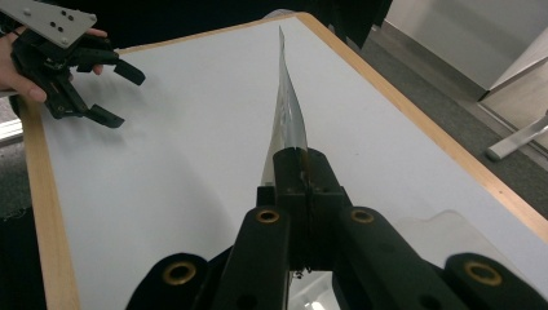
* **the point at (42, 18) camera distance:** 29.4 centimeters
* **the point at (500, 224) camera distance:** 37.3 centimeters
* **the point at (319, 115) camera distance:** 44.8 centimeters
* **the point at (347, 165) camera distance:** 39.8 centimeters
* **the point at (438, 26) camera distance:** 150.2 centimeters
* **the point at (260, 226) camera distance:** 6.7 centimeters
